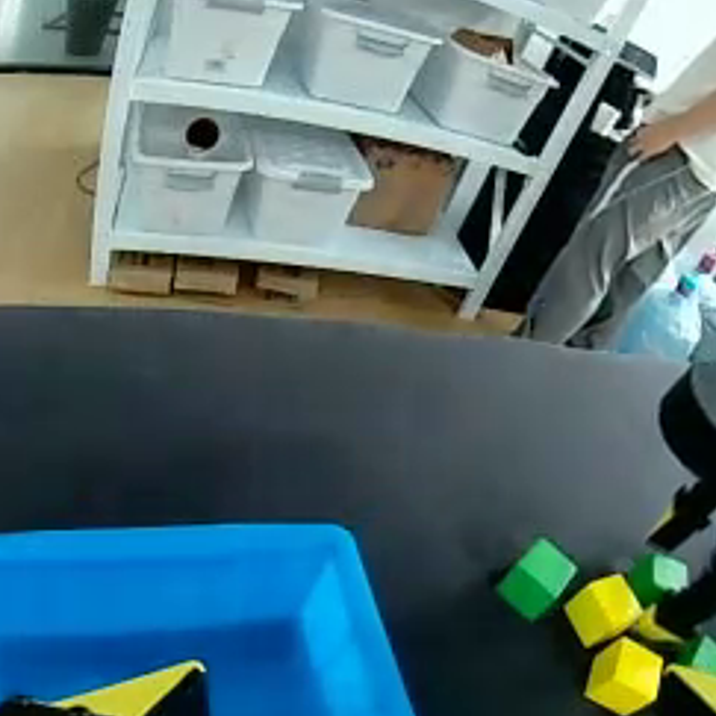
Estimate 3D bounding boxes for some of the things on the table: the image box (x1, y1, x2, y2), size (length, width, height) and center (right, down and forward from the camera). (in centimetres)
1. yellow cube: [586, 636, 663, 716], [3.7, 2.9, 3.1], [14.2, 17.7, 28.5] cm
2. green cube: [498, 539, 578, 622], [3.1, 3.1, 2.8], [9.8, 12.8, 32.4] cm
3. yellow cube: [566, 575, 642, 648], [3.4, 3.1, 3.0], [13.9, 14.8, 31.8] cm

